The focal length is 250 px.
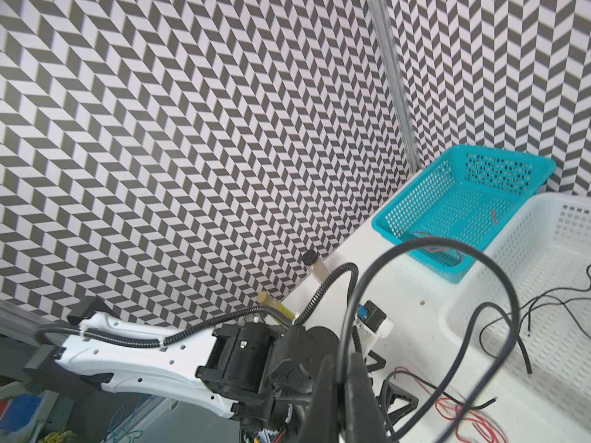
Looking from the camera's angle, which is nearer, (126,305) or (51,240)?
(51,240)

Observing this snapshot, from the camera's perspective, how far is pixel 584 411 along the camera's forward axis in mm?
290

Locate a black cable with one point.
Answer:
(343, 337)

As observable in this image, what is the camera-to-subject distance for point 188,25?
0.510 m

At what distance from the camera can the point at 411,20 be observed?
1.866ft

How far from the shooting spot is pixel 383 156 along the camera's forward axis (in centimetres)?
80.6

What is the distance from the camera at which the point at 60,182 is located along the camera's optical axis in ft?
1.706

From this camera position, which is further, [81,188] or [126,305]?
[126,305]

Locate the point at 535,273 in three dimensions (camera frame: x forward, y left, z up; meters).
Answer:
(0.432, -0.480, -0.097)

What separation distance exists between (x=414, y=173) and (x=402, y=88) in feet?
0.954

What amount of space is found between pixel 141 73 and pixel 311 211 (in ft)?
1.568

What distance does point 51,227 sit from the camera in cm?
53.8

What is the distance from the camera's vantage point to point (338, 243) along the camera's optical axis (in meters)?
0.846

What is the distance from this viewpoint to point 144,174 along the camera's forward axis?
22.08 inches

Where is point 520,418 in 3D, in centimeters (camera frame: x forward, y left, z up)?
(32.6, -34.2, -28.4)

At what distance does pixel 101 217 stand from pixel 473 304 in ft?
2.390

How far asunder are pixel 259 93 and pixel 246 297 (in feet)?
1.725
